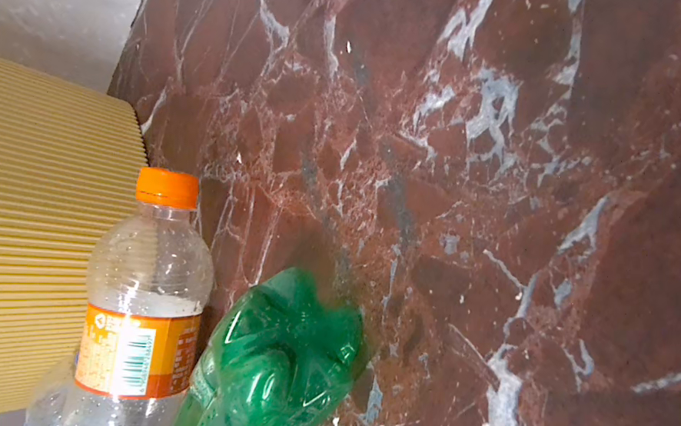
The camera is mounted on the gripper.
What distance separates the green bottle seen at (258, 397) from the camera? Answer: 0.185 m.
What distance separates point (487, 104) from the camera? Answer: 0.183 m.
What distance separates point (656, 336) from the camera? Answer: 0.128 m.
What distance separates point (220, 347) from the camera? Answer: 0.199 m.
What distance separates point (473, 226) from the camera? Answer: 0.180 m.
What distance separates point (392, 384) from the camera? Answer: 0.202 m.
